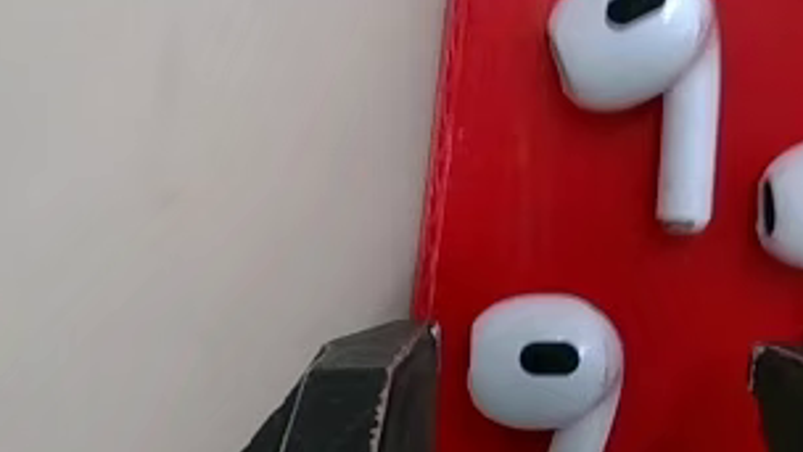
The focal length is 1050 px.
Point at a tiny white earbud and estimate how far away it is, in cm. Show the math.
Position in the image: (632, 27)
Endpoints: (566, 89), (719, 89)
Span in pixels = 719 - 566 = 153 px
Actual span ≈ 1.7 cm
Depth = focal length * actual span / span in pixels = 1050 * 1.7 / 153 = 11.7 cm
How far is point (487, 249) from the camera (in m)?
0.121
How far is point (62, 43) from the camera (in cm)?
11.3
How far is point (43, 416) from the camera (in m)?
0.121
